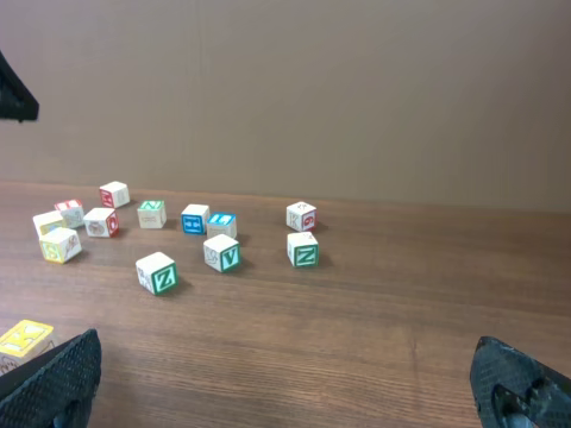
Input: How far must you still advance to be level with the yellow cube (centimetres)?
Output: 14.0
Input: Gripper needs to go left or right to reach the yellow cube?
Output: left
